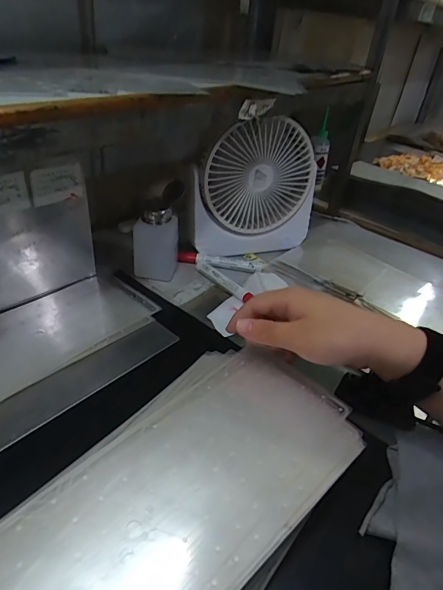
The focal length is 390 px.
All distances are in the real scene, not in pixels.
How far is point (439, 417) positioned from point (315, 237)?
412 millimetres

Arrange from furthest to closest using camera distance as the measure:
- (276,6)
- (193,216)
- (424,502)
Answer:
(276,6)
(193,216)
(424,502)

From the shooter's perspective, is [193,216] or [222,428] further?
[193,216]

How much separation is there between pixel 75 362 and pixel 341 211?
62.5 cm

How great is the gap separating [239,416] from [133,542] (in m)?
0.121

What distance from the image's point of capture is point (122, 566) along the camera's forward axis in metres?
0.228

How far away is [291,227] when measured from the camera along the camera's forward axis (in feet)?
2.066

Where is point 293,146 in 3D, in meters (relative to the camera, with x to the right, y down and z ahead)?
(0.107, -0.223, 0.586)

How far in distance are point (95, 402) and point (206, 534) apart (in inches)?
9.48

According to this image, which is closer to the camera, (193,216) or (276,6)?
(193,216)

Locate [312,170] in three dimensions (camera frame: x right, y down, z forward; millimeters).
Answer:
(136, -185, 583)

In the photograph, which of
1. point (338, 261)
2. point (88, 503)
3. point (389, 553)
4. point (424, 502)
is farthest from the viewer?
point (338, 261)

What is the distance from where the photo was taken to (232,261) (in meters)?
0.581

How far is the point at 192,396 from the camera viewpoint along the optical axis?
13.08 inches

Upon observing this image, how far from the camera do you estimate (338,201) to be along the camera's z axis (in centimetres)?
83.3

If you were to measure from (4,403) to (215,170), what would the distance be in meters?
0.371

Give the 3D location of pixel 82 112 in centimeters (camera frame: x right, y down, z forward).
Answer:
(-10.0, -13.1, 27.9)

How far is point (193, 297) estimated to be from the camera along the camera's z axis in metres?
0.529

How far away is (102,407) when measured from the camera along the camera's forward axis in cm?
44.9

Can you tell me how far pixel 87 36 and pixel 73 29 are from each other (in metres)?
0.022

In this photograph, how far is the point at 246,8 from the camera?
0.703m

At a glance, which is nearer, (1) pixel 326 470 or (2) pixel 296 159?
(1) pixel 326 470

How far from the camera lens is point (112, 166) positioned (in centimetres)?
65.3
